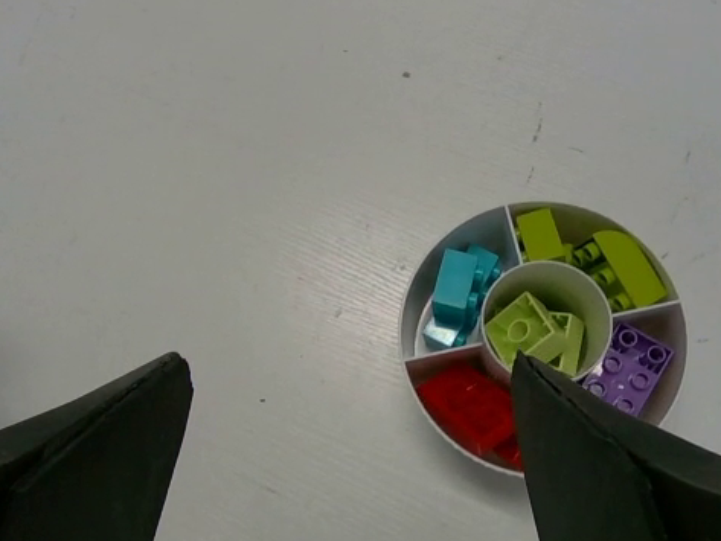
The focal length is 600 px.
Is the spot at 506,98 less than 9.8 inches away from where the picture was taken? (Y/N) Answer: N
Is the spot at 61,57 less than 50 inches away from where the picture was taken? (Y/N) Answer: Y
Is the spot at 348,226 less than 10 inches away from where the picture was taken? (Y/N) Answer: N
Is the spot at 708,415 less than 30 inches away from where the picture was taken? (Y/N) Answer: Y
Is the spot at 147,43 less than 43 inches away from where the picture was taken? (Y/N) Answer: Y
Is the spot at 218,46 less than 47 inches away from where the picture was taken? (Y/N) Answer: Y
